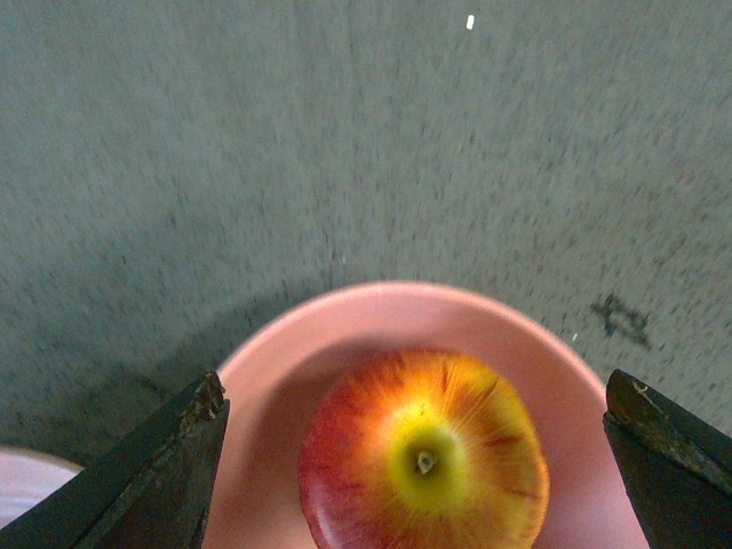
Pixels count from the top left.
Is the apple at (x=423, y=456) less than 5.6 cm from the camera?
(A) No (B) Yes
A
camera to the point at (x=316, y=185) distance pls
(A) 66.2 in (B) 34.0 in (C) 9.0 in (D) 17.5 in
C
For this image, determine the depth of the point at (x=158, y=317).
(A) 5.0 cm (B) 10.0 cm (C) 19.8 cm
C
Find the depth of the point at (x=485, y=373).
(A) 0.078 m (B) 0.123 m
B
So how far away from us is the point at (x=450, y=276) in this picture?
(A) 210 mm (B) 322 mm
A
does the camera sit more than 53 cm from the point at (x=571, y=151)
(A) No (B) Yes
A
